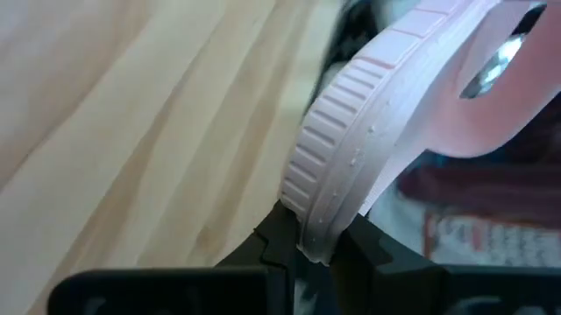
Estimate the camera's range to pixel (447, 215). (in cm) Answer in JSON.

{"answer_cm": 57.7}

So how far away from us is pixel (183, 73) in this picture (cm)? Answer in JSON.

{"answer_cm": 24.5}

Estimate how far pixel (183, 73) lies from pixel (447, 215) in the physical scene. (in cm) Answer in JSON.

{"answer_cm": 56.9}

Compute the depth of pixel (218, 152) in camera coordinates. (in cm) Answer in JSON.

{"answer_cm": 28.3}

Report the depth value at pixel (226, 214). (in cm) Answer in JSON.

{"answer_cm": 29.4}

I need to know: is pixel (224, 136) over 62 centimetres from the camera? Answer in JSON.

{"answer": false}

